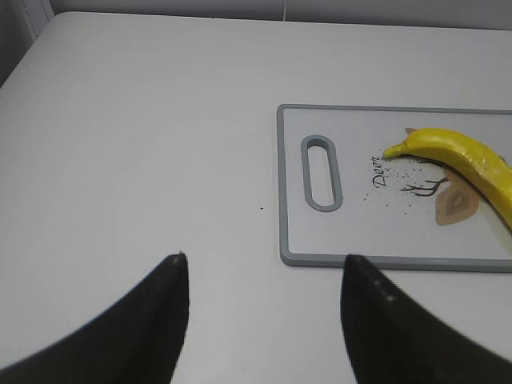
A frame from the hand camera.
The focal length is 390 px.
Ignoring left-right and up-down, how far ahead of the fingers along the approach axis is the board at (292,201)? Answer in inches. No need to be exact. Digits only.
11
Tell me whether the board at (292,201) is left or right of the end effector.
right
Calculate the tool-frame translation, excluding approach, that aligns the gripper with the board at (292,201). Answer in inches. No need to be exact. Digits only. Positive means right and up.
1, -4
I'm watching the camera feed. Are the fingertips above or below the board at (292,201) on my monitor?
below
